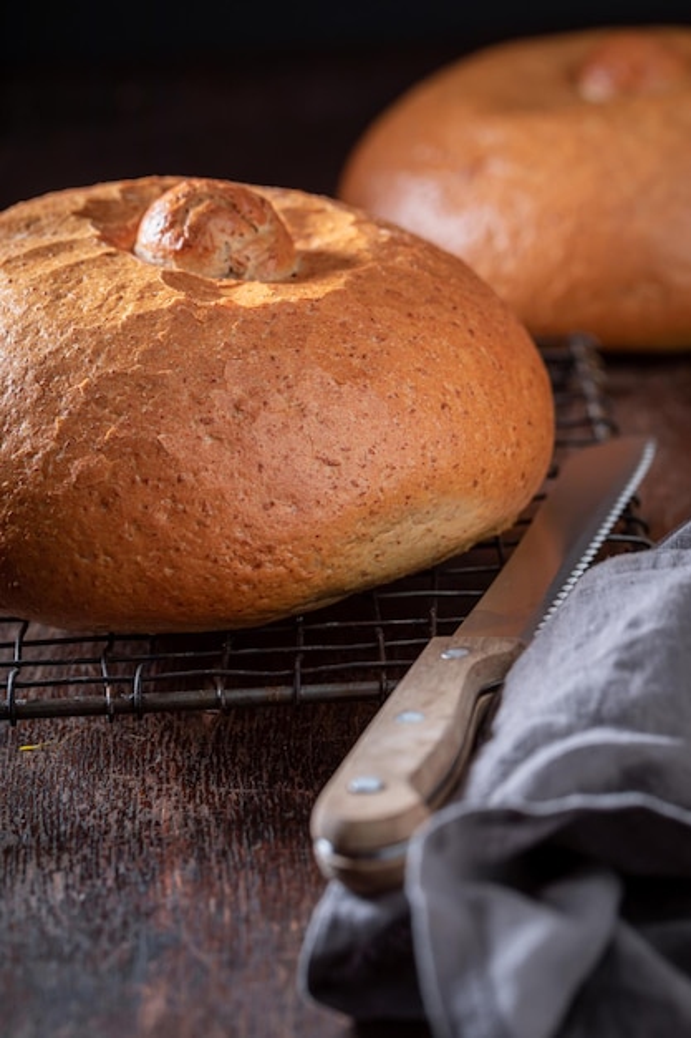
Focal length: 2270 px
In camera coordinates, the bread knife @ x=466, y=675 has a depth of 90.5 centimeters.
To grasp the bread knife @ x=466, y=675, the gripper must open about 3.4 centimeters.
